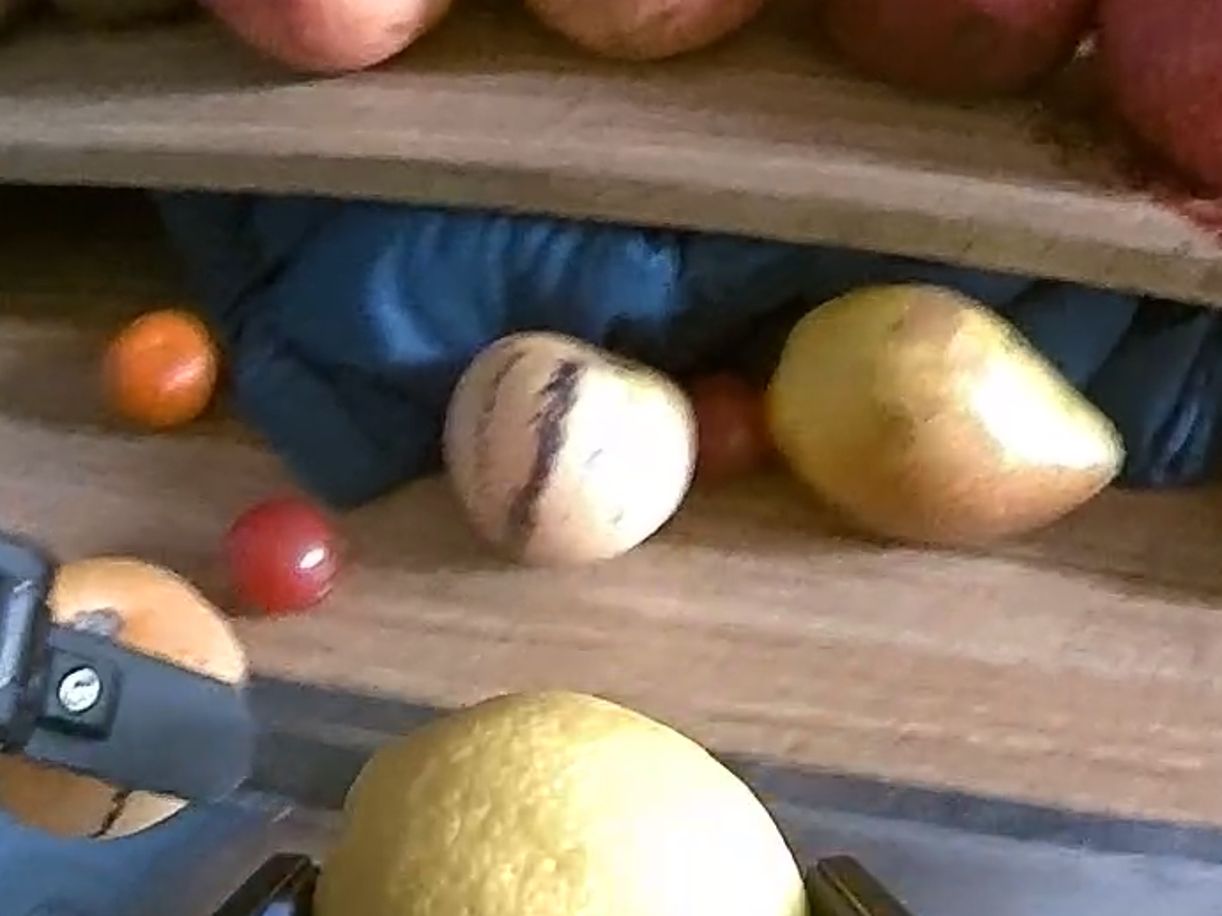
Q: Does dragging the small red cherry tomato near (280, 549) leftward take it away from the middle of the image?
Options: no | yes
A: yes
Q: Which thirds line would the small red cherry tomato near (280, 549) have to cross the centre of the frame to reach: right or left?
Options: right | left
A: right
